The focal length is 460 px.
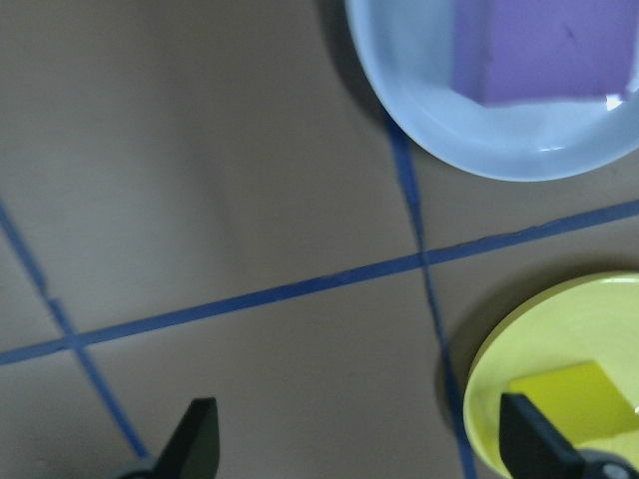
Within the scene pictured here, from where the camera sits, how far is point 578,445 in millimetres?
276

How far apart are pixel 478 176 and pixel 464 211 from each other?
0.023 meters

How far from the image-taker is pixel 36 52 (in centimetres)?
24.4

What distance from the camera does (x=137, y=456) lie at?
358 millimetres

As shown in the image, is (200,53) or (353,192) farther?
(353,192)

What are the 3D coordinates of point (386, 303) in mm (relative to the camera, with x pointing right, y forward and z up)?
(42, 306, -43)

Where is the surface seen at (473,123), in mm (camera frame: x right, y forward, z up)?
(83, 256, 64)

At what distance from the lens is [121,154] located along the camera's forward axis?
0.872ft

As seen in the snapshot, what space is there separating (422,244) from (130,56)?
0.651ft

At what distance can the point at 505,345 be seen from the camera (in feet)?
1.020

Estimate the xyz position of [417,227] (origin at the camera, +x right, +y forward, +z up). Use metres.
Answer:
(0.058, 0.284, 0.007)

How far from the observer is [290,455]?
0.358m

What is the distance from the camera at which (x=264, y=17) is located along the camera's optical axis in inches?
9.39

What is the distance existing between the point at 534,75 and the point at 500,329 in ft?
0.564

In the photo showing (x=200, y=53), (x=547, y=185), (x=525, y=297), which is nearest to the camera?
(x=200, y=53)

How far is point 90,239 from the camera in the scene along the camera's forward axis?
286 millimetres

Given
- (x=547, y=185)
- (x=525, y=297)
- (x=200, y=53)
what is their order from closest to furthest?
(x=200, y=53)
(x=547, y=185)
(x=525, y=297)

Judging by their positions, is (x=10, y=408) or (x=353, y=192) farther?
(x=10, y=408)

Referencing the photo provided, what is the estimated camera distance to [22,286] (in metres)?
0.298

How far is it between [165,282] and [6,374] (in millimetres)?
143

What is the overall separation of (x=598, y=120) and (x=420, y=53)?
10.7 cm

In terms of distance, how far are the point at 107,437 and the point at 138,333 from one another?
0.102m

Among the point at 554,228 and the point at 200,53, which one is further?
the point at 554,228
